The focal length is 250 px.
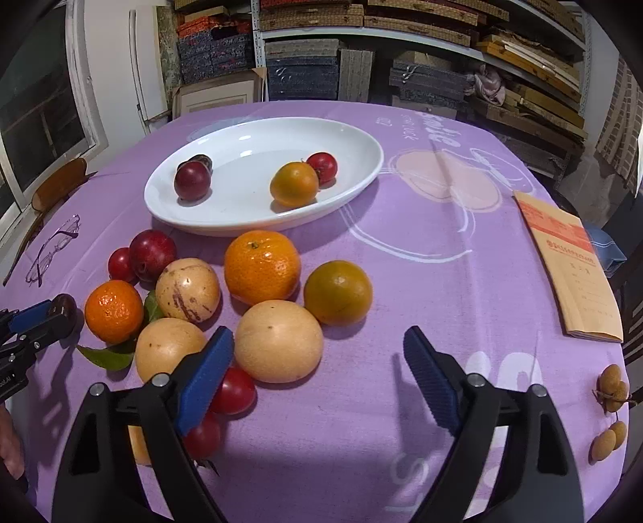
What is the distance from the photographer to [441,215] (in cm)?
21.8

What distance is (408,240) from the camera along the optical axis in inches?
7.66

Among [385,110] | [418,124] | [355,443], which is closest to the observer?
[355,443]

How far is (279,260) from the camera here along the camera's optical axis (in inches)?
5.30

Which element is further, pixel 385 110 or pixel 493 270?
pixel 385 110

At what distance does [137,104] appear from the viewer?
3.028 ft

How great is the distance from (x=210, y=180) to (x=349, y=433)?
0.24 meters

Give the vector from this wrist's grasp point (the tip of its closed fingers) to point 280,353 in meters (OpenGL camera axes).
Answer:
(-0.018, -0.004, 0.022)

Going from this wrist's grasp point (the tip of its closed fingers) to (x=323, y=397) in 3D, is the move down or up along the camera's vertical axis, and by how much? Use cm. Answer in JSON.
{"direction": "down", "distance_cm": 3.4}

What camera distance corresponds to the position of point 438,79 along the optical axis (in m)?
0.87

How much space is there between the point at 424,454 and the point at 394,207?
0.667ft

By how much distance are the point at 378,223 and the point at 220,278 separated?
0.451 feet

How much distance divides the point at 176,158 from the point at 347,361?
0.30 metres

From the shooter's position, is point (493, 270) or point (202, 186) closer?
point (493, 270)

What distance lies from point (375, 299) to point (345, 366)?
0.163ft

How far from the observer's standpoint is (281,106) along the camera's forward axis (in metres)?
0.53

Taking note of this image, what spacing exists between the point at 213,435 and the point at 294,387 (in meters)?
0.05

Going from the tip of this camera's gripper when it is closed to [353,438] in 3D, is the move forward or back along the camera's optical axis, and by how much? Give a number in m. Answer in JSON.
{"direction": "back", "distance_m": 0.027}

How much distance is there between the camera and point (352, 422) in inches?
4.27

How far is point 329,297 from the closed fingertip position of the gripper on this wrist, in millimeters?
20

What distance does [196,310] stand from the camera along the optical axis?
0.13m

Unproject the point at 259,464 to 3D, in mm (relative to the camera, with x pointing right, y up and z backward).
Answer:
(-30, -101, -92)

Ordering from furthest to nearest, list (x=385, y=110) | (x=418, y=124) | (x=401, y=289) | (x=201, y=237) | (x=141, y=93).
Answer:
1. (x=141, y=93)
2. (x=385, y=110)
3. (x=418, y=124)
4. (x=201, y=237)
5. (x=401, y=289)

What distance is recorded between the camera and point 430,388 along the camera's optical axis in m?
0.08

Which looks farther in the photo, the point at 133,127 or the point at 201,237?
the point at 133,127

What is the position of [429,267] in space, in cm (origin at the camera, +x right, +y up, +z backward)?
(8.5, -0.2, -17.5)

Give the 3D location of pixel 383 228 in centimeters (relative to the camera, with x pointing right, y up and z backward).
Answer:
(5.6, 3.2, -20.4)
